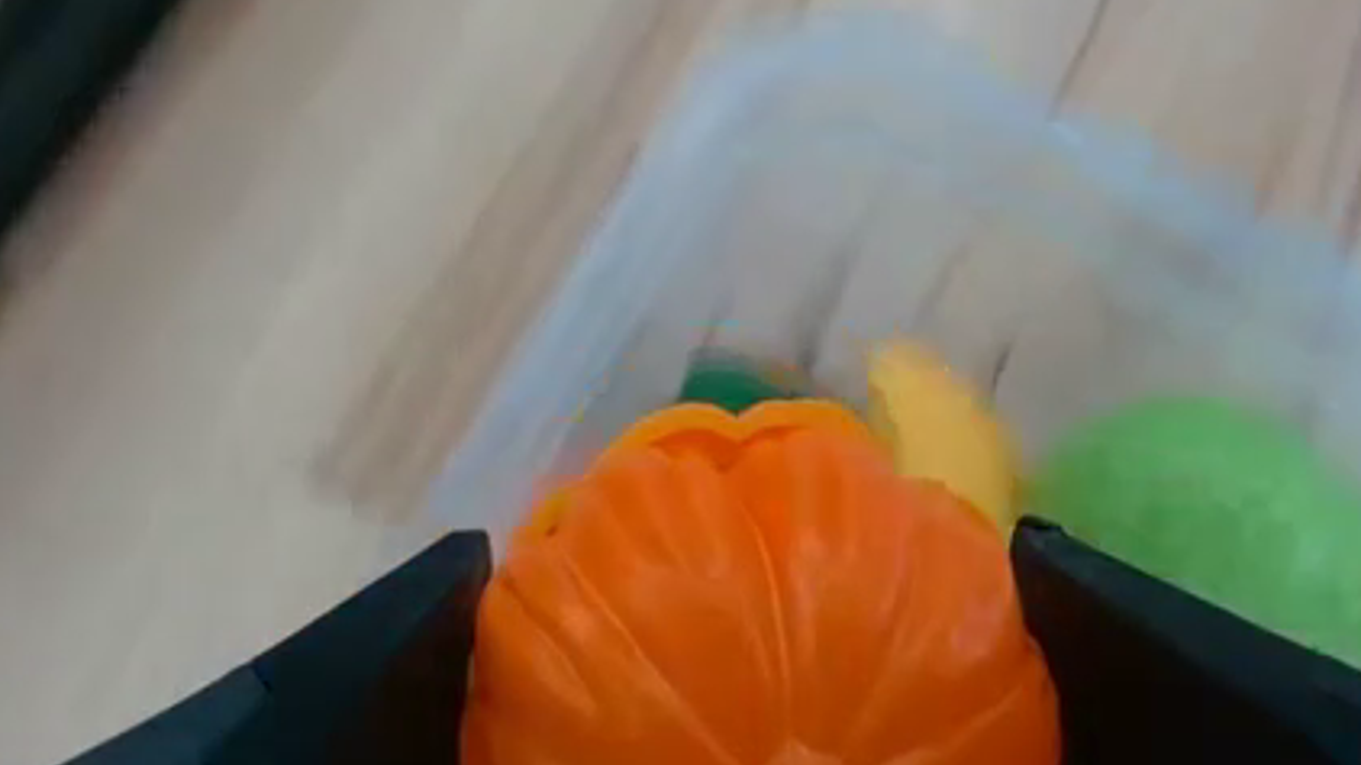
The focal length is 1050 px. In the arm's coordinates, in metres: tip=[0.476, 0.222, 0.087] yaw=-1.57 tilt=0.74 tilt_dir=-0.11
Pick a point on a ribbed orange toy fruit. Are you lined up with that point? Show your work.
Ribbed orange toy fruit: at (769, 692)
Going straight down, the gripper lands at: (742, 577)
Gap right in the picture ≈ -0.004 m
Gap up in the picture ≈ -0.015 m
Picture right, in the arm's axes = (cos(yaw), sin(yaw)) = (cos(-1.57), sin(-1.57)) = (0.001, -1.000)
Picture up, in the arm's axes = (-sin(yaw), cos(yaw)) = (1.000, 0.001)
Move = gap right × picture right + gap up × picture up = -0.004 × (0.001, -1.000) + (-0.015) × (1.000, 0.001) = (-0.015, 0.004) m
New position = tip + move = (0.476, 0.222) + (-0.015, 0.004) = (0.461, 0.226) m
Distance to move = √((-0.015)² + 0.004²) = 0.016 m
Lined up (within 0.02 m)? 0.016 < 0.02, so yes
